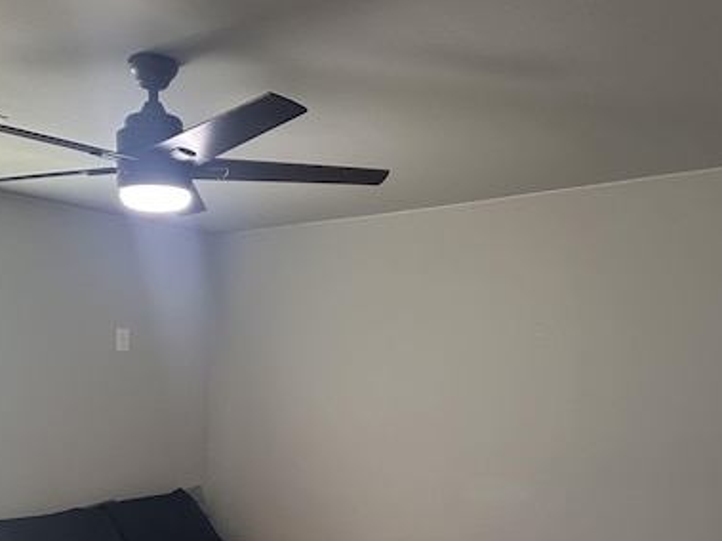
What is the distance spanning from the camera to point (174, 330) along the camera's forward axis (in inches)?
177

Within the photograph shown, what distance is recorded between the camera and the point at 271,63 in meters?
2.21

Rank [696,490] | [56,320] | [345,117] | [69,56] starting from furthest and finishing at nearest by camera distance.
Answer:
[56,320] → [696,490] → [345,117] → [69,56]

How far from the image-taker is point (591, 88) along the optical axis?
8.02 ft

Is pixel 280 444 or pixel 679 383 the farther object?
pixel 280 444

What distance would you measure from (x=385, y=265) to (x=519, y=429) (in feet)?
3.42

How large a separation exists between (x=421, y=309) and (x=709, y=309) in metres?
1.28

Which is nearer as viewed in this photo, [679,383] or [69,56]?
[69,56]

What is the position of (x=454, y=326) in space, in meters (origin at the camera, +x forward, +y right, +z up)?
(3.90, 0.44, -0.27)

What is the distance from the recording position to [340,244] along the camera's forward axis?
4285 millimetres

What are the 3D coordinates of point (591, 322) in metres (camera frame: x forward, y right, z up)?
(3.56, 0.98, -0.23)

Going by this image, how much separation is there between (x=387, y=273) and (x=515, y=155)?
3.85 ft

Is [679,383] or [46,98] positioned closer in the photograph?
[46,98]

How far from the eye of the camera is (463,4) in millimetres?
1904

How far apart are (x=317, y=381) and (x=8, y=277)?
1.60 m

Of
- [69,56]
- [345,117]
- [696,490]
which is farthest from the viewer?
[696,490]

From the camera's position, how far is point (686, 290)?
338 centimetres

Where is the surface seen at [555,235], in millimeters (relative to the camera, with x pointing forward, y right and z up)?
(3681, 848, 149)

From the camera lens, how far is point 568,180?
3.52 metres

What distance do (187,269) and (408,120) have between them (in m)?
2.28

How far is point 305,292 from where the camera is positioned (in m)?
4.38

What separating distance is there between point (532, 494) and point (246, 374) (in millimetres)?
1730

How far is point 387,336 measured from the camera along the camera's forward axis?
13.4 ft
